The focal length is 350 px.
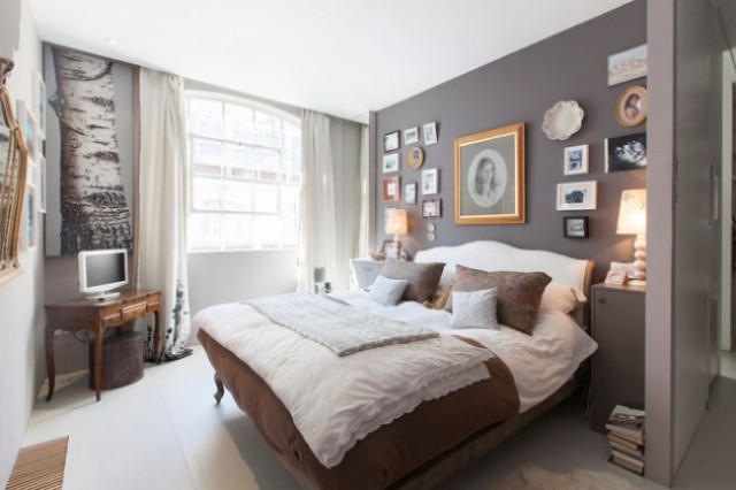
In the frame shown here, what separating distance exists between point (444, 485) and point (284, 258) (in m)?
3.27

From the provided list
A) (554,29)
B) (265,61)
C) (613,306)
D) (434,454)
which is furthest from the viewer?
(265,61)

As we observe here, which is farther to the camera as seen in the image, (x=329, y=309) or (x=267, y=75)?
(x=267, y=75)

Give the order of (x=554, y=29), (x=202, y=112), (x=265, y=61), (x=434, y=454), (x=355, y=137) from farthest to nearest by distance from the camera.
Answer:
(x=355, y=137)
(x=202, y=112)
(x=265, y=61)
(x=554, y=29)
(x=434, y=454)

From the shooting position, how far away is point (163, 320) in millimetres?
3428

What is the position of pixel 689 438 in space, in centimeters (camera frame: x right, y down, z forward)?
(190, 114, 204)

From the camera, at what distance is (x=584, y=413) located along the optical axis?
2.36 meters

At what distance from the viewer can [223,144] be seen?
404 cm

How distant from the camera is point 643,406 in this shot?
2.03 metres

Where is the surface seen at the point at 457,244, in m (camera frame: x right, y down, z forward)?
(0.93, -0.01, 3.59)

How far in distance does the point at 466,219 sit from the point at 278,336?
230cm

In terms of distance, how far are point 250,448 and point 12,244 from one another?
1.60m

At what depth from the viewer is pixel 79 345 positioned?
10.3ft

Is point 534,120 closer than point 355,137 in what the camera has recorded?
Yes

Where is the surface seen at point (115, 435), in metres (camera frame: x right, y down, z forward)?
(-1.59, 1.20, 2.17)

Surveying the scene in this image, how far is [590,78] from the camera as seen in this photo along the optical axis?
104 inches

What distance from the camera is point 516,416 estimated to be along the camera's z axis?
1831 mm

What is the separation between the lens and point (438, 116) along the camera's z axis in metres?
3.76

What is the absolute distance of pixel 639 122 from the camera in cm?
237

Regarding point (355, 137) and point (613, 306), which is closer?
point (613, 306)

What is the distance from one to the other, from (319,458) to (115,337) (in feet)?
8.85

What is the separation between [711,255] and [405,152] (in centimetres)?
290

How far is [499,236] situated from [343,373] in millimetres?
2350
